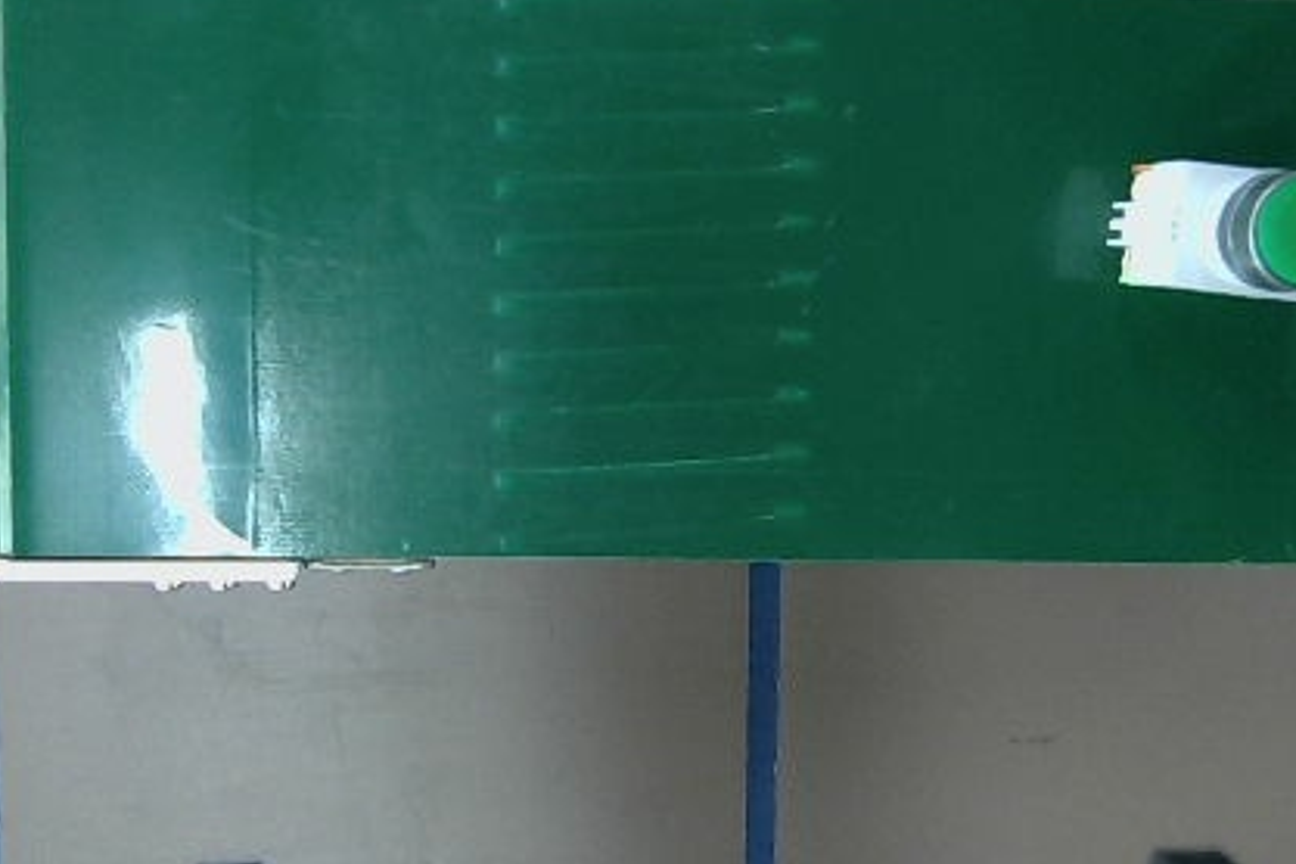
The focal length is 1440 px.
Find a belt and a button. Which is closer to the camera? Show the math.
Belt: pixel (517, 247), depth ≈ 36.6 cm
Button: pixel (1247, 228), depth ≈ 33.2 cm
Compare the depths: 33.2 < 36.6
Answer: button
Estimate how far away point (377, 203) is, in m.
0.363
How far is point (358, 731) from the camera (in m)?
0.447
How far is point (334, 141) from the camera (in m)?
0.360
